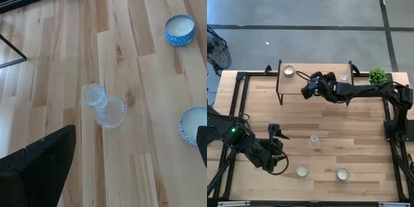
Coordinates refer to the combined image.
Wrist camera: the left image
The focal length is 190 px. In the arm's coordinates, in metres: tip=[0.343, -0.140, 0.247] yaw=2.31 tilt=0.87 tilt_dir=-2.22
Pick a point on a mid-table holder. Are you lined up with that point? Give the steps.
Mid-table holder: at (103, 106)
Where the gripper would land if it went straight down: (156, 183)
Offset right in the picture: about -0.077 m
Offset up in the picture: about 0.120 m
Picture right, in the arm's axes = (cos(yaw), sin(yaw)) = (cos(2.31), sin(2.31)) = (-0.674, 0.739)
Picture up, in the arm's axes = (-sin(yaw), cos(yaw)) = (-0.739, -0.674)
Move = offset right * picture right + offset up * picture up = -0.077 * (-0.674, 0.739) + 0.120 * (-0.739, -0.674) = (-0.037, -0.138) m
Target = tip + move = (0.343, -0.140) + (-0.037, -0.138) = (0.306, -0.278) m
Length of the move = sqrt((-0.037)^2 + (-0.138)^2) = 0.143 m
Lined up (within 0.02 m)? 0.143 >= 0.02, so no
